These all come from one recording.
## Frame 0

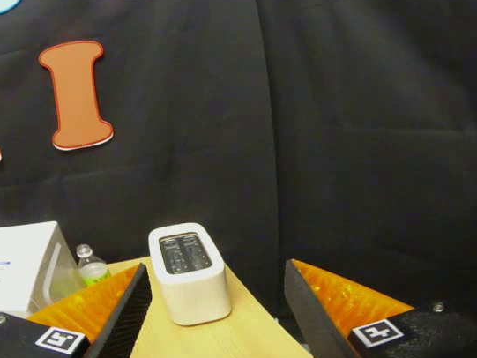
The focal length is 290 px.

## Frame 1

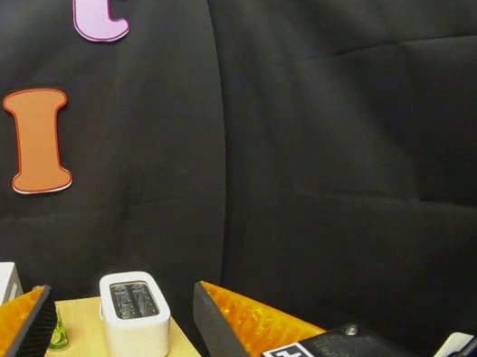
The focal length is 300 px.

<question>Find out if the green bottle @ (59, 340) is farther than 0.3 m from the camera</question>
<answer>Yes.</answer>
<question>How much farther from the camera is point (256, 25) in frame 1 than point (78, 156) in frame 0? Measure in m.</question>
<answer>0.150 m.</answer>
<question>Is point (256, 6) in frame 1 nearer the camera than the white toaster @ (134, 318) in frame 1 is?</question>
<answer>No.</answer>
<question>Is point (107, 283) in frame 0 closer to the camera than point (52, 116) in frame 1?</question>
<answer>Yes.</answer>
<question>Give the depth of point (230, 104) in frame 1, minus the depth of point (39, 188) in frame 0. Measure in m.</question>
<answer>0.316 m.</answer>
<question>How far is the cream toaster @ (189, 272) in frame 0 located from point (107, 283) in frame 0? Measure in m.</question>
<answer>0.346 m.</answer>
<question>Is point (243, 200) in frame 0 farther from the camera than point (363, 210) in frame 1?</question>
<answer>Yes.</answer>
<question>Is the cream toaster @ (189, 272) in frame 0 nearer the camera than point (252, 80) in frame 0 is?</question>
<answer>Yes.</answer>
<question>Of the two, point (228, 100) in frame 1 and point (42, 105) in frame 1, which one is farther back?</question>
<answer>Point (228, 100) in frame 1.</answer>
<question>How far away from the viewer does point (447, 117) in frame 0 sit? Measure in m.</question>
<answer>0.464 m.</answer>
